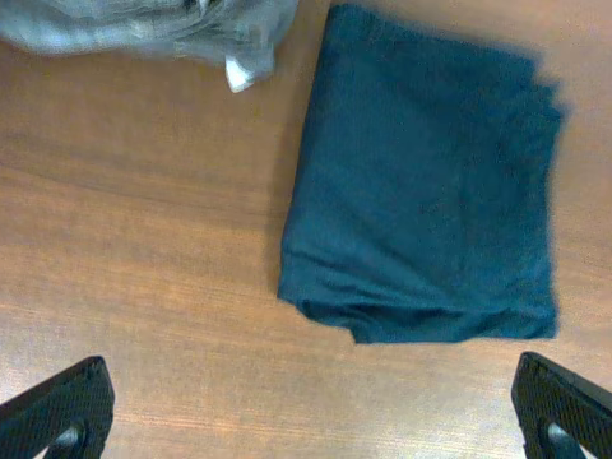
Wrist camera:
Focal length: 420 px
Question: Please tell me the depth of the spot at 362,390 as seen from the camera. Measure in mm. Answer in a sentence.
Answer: Measured from the camera, the spot at 362,390 is 362 millimeters away.

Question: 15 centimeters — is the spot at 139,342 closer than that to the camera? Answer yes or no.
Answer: No

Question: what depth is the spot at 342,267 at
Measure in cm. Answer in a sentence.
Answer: The distance from the camera to the spot at 342,267 is 35 centimeters.

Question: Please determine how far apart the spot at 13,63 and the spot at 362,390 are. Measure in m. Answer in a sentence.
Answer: The distance separating the spot at 13,63 and the spot at 362,390 is roughly 0.43 meters.

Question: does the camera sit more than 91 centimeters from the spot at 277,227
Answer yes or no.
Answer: No

